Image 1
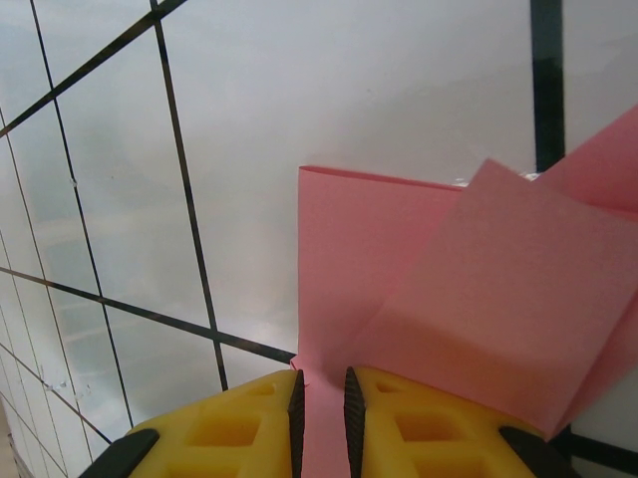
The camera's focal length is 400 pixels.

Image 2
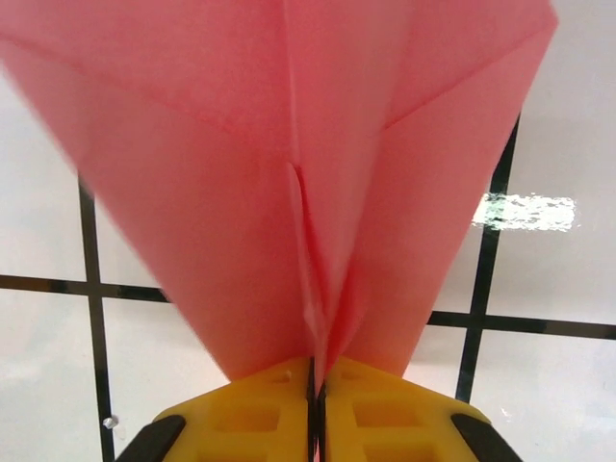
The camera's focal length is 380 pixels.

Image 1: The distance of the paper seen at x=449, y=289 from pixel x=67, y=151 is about 19.0 cm.
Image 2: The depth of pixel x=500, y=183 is 8.7 cm.
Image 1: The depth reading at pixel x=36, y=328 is 31.2 cm.
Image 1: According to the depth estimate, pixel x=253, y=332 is 11.7 cm from the camera.
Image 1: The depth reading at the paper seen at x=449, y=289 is 6.9 cm.
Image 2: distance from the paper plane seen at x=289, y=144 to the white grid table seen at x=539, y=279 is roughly 6.8 cm
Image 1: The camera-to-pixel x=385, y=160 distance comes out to 7.5 cm.
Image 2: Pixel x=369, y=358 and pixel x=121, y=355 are 6.8 cm apart.
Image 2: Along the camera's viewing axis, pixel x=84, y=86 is 7.8 cm out.
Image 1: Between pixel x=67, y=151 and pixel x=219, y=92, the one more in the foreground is pixel x=219, y=92.
